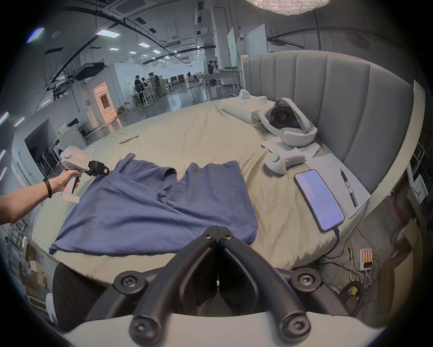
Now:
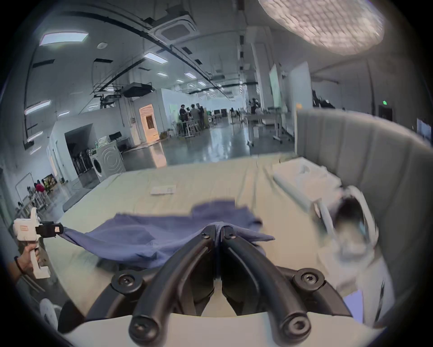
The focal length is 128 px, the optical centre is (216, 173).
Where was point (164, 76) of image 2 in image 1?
[116, 50]
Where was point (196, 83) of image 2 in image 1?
[150, 52]
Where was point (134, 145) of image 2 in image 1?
[93, 128]
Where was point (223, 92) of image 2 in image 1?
[180, 58]
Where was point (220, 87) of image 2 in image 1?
[176, 53]
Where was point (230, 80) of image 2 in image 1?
[186, 45]
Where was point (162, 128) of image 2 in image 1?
[118, 104]
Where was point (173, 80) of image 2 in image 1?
[125, 52]
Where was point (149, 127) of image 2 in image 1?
[105, 107]
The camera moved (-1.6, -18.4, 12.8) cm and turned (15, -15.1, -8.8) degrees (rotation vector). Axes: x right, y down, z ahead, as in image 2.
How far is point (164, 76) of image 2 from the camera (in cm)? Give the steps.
Same point in image 1: (116, 50)
Lens distortion: too large to triangulate
Depth ≈ 538.3 cm
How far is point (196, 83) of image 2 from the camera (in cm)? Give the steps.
Same point in image 1: (150, 52)
Lens distortion: too large to triangulate
Depth ≈ 584.3 cm
